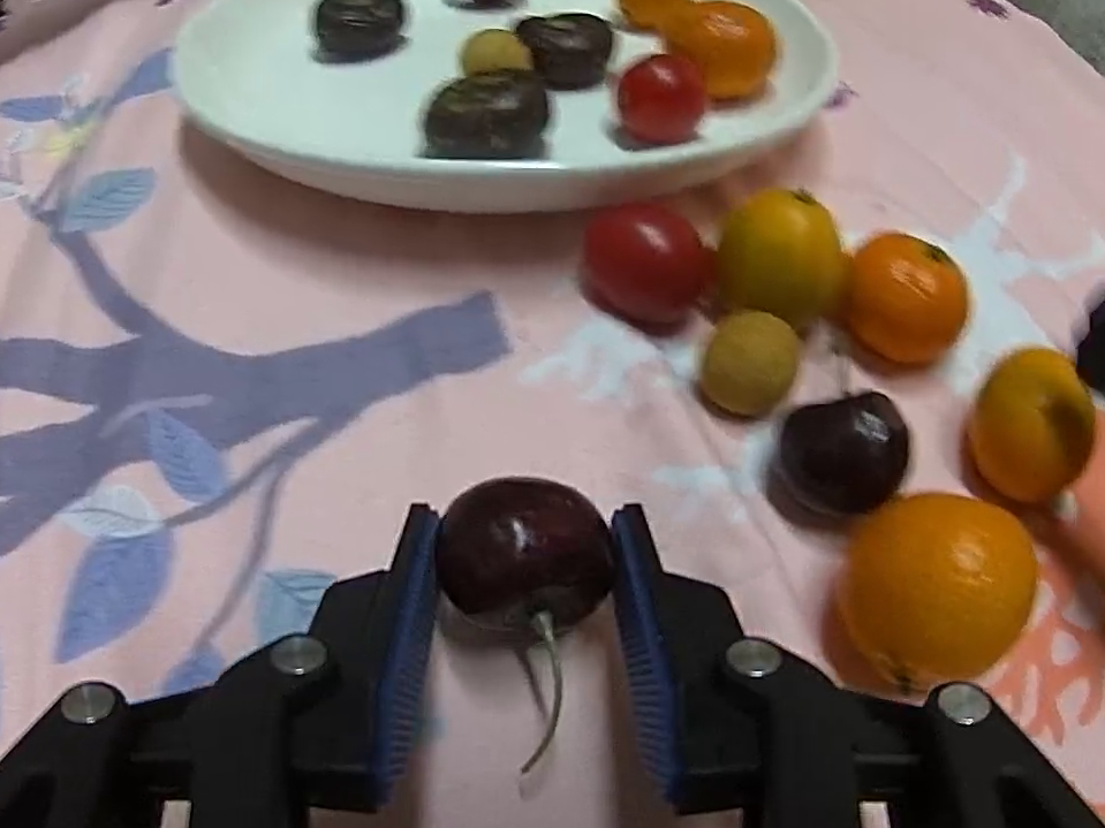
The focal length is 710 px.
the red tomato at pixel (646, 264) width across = 0.03 metres
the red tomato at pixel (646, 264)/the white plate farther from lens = the white plate
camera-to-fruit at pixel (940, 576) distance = 0.10 metres
